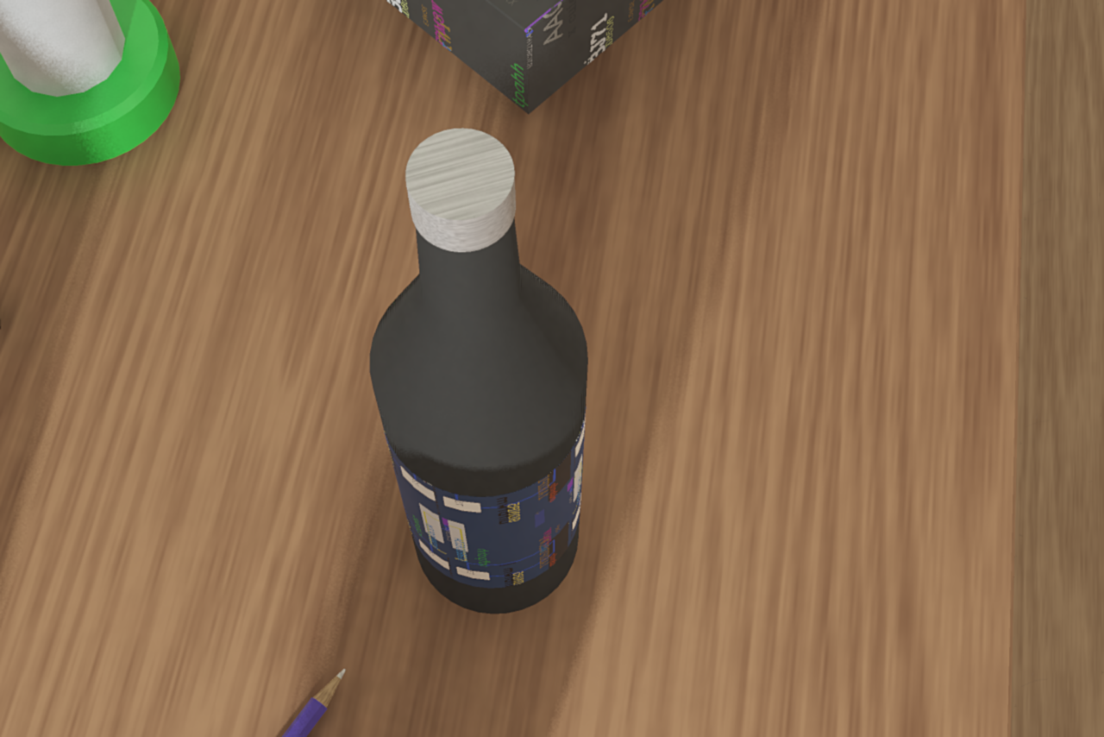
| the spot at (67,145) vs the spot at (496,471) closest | The spot at (496,471) |
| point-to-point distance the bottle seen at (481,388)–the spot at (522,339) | 2.1 cm |
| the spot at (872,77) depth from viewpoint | 78.1 cm |
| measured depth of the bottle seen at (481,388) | 46.3 cm |
